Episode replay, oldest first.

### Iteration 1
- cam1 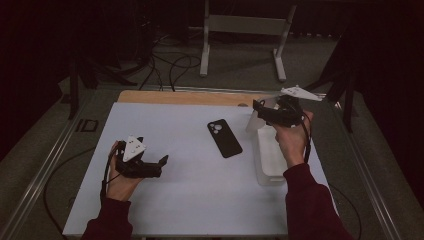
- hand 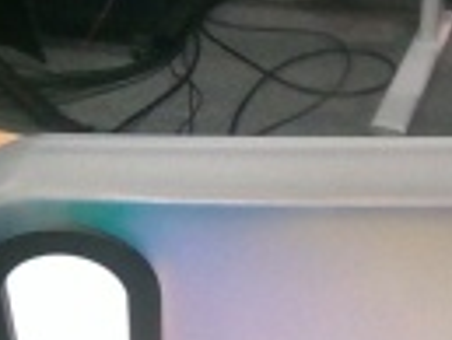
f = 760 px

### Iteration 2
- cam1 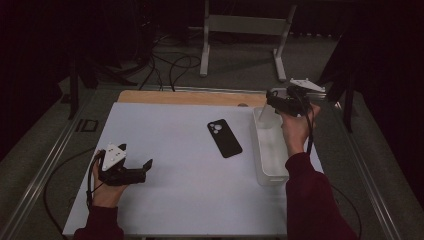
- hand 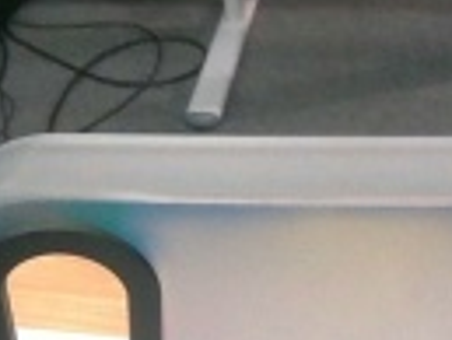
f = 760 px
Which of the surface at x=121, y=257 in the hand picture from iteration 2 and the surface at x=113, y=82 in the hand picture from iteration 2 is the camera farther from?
the surface at x=113, y=82 in the hand picture from iteration 2
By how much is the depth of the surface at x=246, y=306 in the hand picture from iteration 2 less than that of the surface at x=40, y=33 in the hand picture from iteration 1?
63.1 in
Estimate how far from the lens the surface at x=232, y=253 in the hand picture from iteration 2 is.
approximately 2.6 in
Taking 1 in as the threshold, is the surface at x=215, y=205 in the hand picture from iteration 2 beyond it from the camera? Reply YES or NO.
YES
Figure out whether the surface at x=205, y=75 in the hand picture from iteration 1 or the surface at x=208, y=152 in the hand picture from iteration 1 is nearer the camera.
the surface at x=208, y=152 in the hand picture from iteration 1
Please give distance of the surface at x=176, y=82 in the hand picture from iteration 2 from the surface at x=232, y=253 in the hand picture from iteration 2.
approximately 60.9 in
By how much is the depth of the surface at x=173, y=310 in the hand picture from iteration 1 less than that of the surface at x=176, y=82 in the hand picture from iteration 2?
60.2 in
